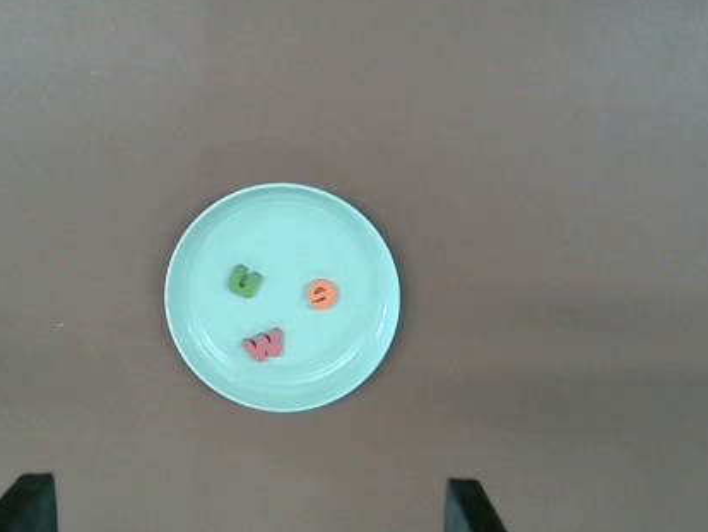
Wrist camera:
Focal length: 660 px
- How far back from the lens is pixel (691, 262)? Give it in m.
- Maybe 0.587 m.
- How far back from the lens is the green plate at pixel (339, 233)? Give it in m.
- Maybe 0.562 m.
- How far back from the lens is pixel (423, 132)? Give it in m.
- Maybe 0.555 m.
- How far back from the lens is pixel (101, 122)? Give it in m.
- Maybe 0.542 m.
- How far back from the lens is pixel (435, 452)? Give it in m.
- Maybe 0.613 m.
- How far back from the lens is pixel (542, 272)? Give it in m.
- Maybe 0.583 m.
